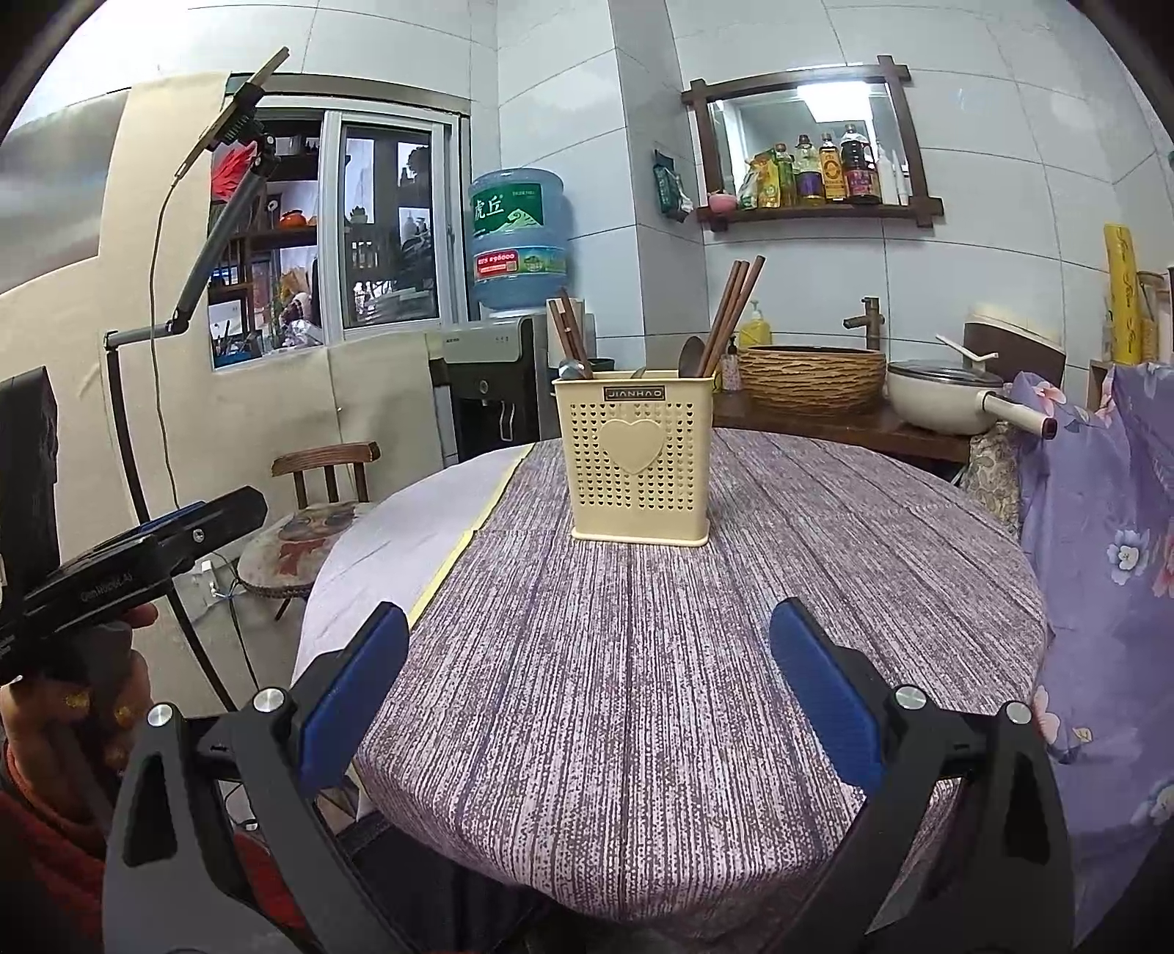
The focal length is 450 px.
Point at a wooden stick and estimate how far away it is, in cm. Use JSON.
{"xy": [706, 372], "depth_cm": 38.5}
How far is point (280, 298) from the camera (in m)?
0.940
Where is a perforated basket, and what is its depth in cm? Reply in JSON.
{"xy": [633, 439], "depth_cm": 38.8}
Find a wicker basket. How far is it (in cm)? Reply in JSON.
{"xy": [789, 379], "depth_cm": 88.2}
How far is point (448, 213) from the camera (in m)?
1.153
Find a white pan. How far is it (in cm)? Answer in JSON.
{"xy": [939, 398], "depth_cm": 65.1}
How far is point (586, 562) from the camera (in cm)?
39.3
